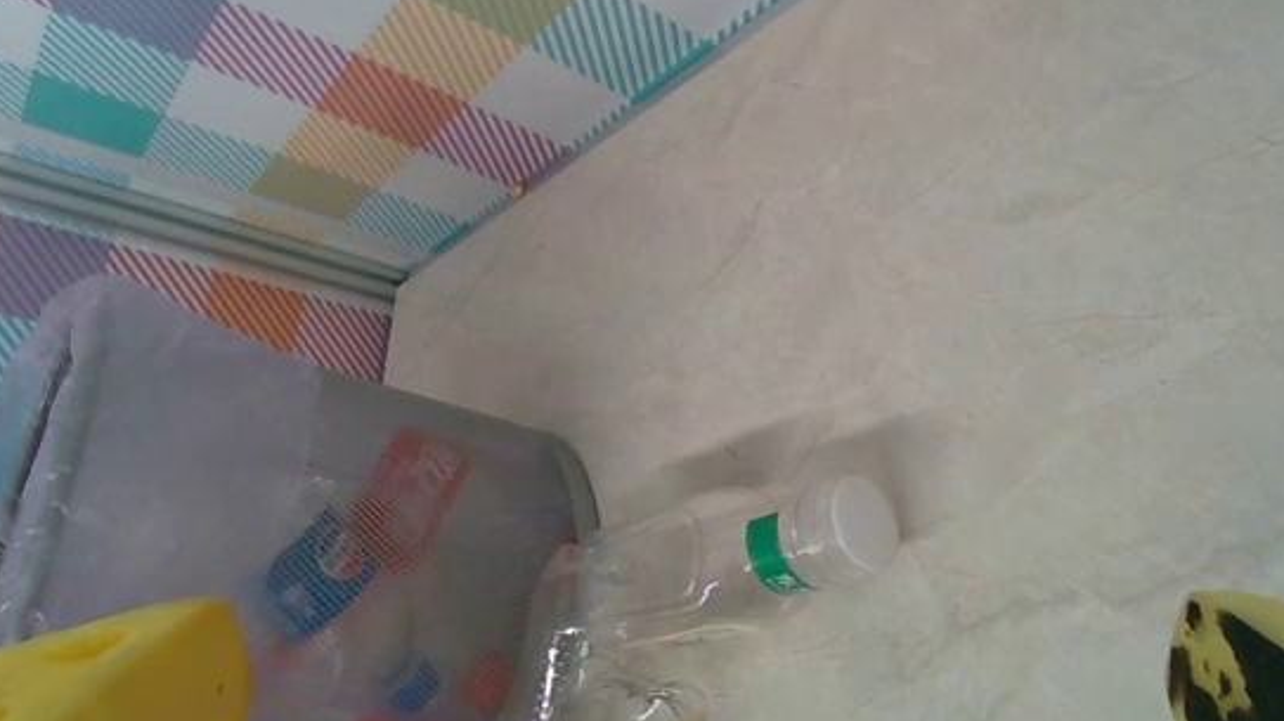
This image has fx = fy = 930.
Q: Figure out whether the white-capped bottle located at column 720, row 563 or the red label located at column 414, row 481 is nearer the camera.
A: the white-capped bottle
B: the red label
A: A: the white-capped bottle
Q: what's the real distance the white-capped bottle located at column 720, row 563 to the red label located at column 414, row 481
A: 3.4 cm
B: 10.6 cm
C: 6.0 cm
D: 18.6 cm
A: D: 18.6 cm
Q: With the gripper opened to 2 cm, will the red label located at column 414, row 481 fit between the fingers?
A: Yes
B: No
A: B: No
